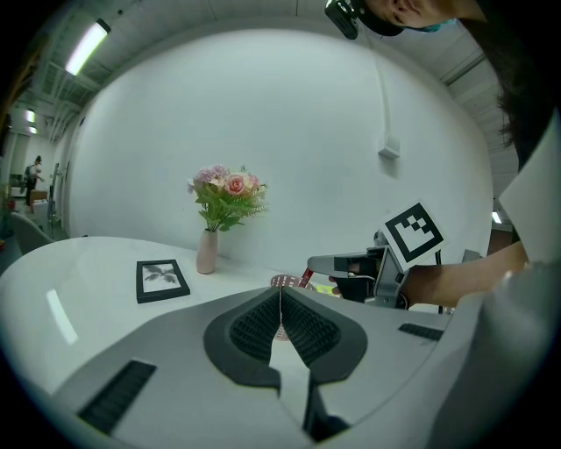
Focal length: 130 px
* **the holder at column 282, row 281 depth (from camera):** 0.262 m
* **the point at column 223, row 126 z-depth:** 0.435 m
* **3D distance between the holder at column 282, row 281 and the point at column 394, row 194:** 0.571 m
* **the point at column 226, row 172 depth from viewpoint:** 0.315 m
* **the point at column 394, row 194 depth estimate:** 0.451 m
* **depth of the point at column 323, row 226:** 0.467 m
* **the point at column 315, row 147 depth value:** 0.439 m
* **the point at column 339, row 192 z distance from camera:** 0.454 m
